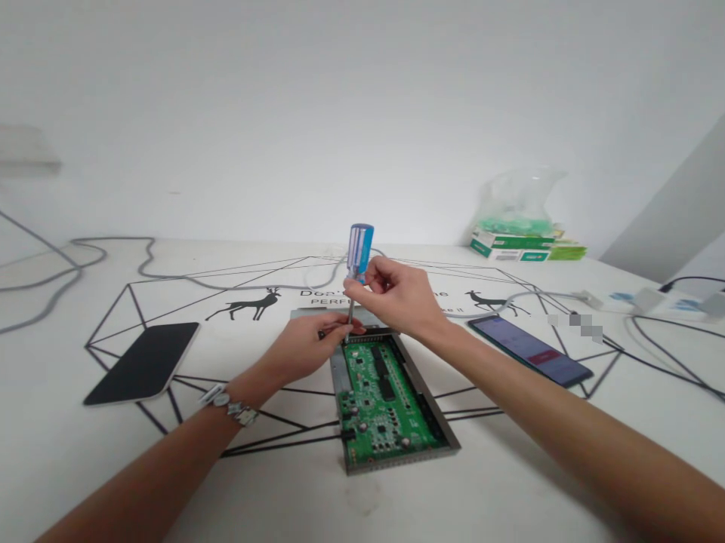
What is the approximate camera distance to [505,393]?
210 mm

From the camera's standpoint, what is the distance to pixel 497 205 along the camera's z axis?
79.5 cm

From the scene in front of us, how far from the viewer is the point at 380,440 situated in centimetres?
23.2

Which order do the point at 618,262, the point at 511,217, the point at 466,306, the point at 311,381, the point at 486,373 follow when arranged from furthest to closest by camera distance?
the point at 618,262 → the point at 511,217 → the point at 466,306 → the point at 311,381 → the point at 486,373

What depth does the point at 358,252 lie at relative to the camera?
235 mm

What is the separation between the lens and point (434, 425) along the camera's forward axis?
242 millimetres

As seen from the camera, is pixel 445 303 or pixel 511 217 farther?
pixel 511 217

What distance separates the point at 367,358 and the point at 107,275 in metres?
0.615

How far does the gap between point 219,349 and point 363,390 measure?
0.692ft

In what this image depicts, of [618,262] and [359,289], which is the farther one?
[618,262]

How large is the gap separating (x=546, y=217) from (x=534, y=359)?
0.612m

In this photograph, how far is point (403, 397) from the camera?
0.279 meters

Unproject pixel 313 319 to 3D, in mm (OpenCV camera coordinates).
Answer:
(-56, 74, 280)

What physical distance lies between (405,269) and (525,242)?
26.56 inches

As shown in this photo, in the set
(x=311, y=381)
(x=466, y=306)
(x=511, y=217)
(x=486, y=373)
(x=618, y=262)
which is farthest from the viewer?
(x=618, y=262)

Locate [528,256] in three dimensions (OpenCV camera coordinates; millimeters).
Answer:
(507, -60, 762)

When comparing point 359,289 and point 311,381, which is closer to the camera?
point 359,289

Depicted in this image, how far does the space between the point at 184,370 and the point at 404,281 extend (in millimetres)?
309

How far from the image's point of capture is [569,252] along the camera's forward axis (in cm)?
78.6

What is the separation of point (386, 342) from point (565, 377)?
0.238m

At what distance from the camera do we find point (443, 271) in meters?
0.670

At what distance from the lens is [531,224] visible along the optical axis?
2.410 feet

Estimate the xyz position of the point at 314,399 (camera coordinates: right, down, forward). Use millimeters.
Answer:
(-55, 193, 276)
